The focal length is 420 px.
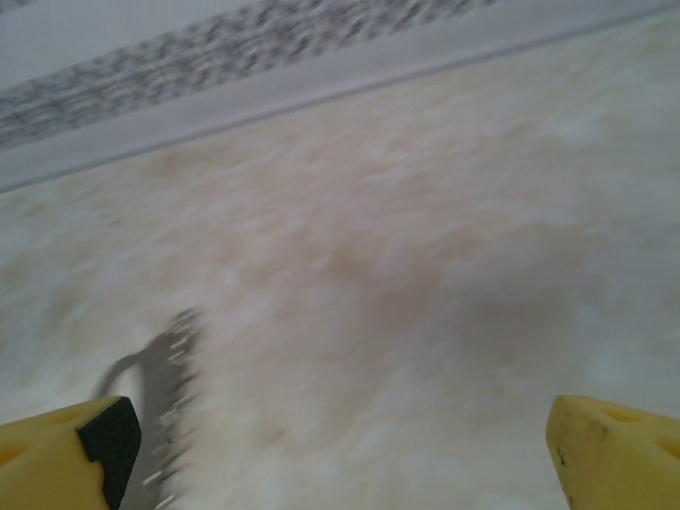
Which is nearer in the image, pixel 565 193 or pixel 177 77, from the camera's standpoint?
pixel 565 193

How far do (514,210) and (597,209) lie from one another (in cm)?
5.4

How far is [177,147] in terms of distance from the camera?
49.8cm

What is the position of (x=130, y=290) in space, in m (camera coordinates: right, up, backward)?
(-0.192, -0.028, -0.380)

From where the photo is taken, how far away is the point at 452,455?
22.8 centimetres

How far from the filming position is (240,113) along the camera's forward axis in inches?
19.99

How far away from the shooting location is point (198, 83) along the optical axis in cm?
48.0

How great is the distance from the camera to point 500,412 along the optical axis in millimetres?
233

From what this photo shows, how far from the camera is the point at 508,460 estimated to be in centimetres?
21.8

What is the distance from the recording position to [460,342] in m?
0.262

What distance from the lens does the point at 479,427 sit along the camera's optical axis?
232mm

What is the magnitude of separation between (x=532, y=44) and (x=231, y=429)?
17.87 inches

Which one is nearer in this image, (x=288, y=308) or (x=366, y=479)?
(x=366, y=479)

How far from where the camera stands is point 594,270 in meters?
0.264

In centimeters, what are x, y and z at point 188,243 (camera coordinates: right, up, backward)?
(-14.3, 1.5, -39.3)

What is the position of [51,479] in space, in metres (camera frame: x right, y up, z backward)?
(-0.048, -0.036, -0.068)

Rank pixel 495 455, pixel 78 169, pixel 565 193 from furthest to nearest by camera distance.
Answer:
pixel 78 169, pixel 565 193, pixel 495 455

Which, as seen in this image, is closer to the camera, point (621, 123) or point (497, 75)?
point (621, 123)

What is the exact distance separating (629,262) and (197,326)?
1.013ft

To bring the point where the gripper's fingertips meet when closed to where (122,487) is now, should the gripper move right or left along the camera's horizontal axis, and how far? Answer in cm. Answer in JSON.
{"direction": "left", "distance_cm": 4.8}

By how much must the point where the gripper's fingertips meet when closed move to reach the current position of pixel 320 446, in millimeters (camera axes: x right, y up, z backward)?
(-13, -78, -158)

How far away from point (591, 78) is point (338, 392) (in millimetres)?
343

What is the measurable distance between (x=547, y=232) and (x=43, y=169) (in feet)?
2.105

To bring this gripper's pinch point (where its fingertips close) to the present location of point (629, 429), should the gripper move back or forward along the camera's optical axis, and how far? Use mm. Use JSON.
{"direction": "back", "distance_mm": 21}

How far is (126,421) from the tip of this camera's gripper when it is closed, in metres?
0.047

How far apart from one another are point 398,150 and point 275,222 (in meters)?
0.130

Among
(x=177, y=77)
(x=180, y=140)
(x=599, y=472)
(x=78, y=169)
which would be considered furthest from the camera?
(x=78, y=169)
